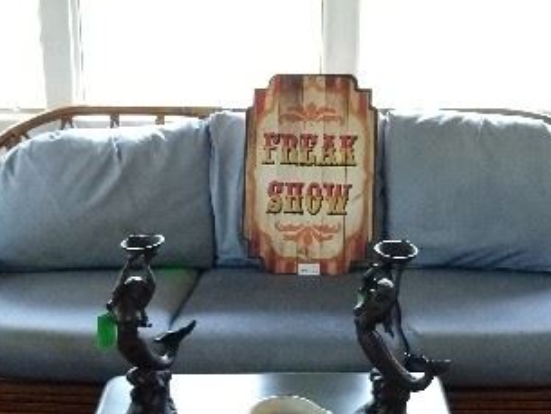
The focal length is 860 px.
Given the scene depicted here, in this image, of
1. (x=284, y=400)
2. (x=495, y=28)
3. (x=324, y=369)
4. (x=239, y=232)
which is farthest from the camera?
(x=495, y=28)

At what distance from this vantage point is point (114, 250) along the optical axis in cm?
238

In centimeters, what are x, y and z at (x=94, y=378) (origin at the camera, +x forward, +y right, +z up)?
(207, -42, -40)

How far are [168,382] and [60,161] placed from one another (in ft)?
3.14

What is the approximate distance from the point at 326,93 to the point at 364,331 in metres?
1.00

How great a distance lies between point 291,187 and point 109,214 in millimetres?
504

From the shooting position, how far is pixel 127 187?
7.85 ft

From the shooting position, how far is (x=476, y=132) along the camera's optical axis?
2.39 m

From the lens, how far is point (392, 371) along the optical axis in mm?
1531

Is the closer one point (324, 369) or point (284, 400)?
point (284, 400)

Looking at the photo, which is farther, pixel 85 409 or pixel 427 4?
pixel 427 4

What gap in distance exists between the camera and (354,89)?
7.76ft

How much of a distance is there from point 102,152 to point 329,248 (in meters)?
0.69

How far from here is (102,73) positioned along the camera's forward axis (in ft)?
9.25

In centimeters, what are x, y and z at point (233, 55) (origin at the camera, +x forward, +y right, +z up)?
(295, -14, 53)

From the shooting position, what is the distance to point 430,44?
2.81 metres

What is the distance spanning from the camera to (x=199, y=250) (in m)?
2.43

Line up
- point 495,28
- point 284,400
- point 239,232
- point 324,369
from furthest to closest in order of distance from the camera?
point 495,28 > point 239,232 > point 324,369 > point 284,400

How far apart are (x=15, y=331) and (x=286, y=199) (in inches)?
30.5

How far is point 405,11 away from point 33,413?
62.8 inches

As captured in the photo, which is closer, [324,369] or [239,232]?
[324,369]

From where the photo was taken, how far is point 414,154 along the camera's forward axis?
2370 mm

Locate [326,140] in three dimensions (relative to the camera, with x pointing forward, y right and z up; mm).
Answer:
(2370, 141, 187)
